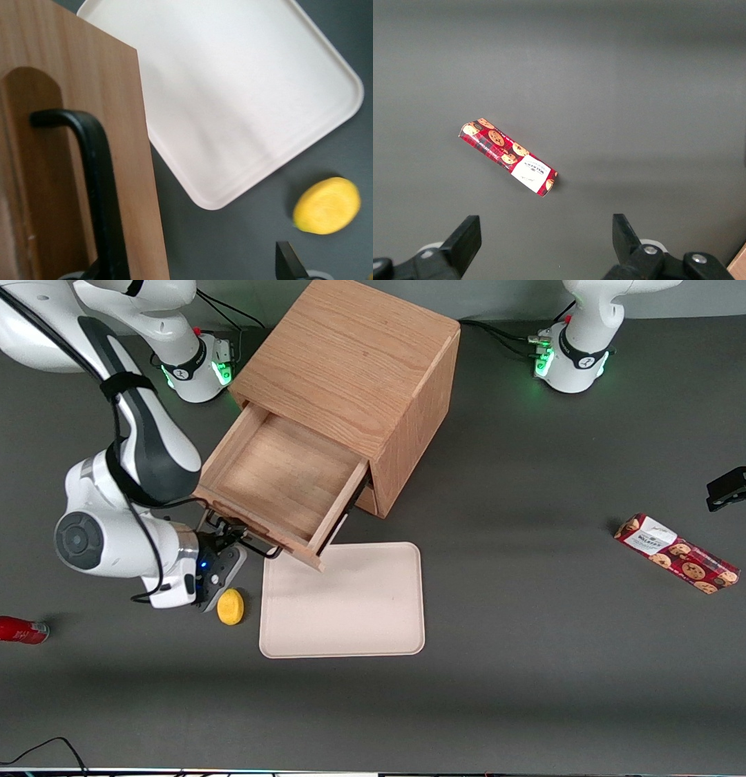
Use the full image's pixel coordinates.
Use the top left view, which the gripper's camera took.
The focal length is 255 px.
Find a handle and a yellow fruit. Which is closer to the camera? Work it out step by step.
Handle: pixel (99, 198), depth ≈ 10.5 cm
Yellow fruit: pixel (327, 205), depth ≈ 29.9 cm
Compare the depths: 10.5 < 29.9
Closer: handle
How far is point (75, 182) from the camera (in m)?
0.143
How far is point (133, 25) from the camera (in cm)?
38.4
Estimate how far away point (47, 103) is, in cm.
13.1
